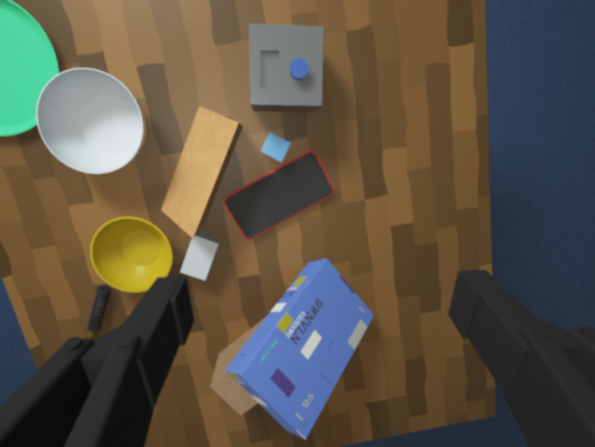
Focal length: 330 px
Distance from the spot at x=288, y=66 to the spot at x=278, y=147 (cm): 9.8
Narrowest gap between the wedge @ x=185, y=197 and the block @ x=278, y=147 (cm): 3.4
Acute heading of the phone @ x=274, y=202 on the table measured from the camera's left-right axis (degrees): 28
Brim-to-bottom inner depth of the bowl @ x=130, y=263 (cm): 3.2
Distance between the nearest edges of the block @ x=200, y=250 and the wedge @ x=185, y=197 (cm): 0.7
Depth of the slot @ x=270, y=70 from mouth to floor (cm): 0.4
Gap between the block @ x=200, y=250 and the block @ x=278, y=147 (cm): 13.6
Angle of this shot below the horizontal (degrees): 77
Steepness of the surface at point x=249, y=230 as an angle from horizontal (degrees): 0
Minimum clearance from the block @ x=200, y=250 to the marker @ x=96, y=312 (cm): 10.9
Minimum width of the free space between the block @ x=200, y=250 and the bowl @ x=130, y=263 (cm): 1.4
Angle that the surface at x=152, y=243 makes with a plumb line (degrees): 89
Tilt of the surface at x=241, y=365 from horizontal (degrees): 89
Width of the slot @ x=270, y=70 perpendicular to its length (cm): 2.1
